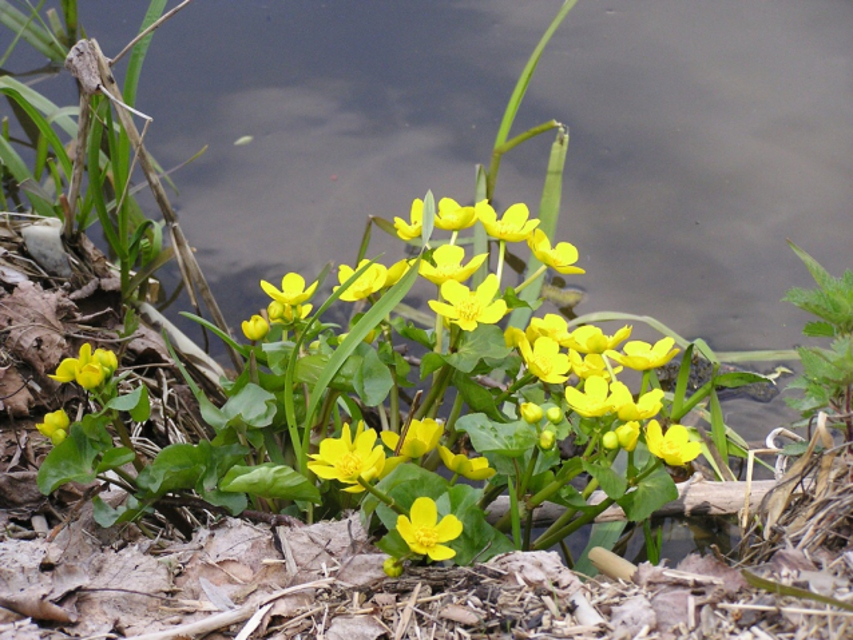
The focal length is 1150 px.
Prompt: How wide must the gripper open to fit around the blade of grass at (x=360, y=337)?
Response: 0.8 centimetres

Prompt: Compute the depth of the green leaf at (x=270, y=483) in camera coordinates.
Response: 55.5 centimetres

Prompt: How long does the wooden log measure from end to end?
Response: 16.1 centimetres

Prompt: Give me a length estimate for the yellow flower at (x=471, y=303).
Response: 3.7 centimetres

